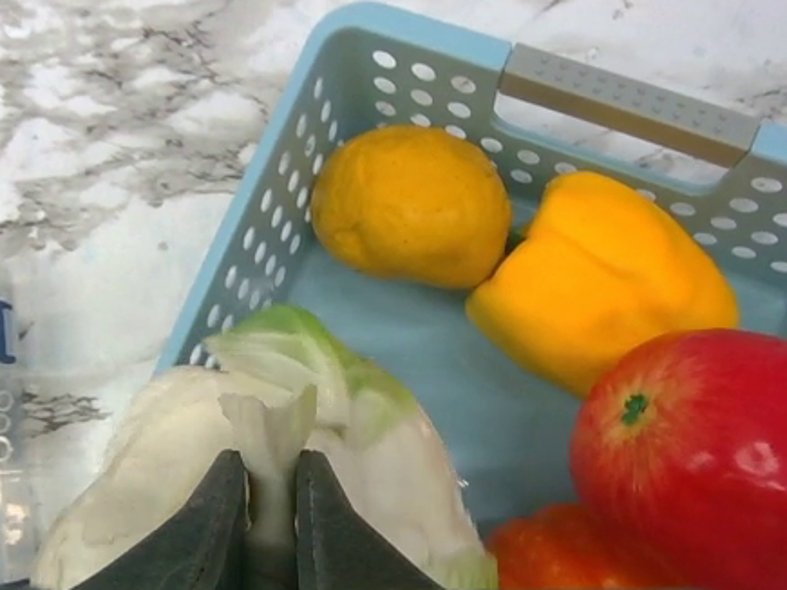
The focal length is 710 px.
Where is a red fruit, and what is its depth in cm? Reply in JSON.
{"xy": [726, 462], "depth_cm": 17.1}
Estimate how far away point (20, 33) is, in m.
0.35
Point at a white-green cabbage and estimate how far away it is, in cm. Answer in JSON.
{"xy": [402, 453], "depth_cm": 15.8}
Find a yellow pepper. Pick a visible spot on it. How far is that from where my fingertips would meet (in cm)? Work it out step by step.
Where the fingertips would meet: pixel (277, 469), depth ≈ 14.9 cm
Yellow pepper: pixel (601, 281), depth ≈ 22.8 cm
Forward = object depth − fingertip depth = 22.8 − 14.9 = 7.9 cm
Right of the fingertips ≈ 10.1 cm
Down from the fingertips ≈ -5.0 cm
Distance = √(forward² + right² + down²) = √(7.9² + 10.1² + (-5.0)²) = 13.8 cm
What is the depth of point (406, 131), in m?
0.24
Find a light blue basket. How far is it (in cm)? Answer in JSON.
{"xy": [628, 100], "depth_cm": 22.0}
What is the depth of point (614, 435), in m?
0.20
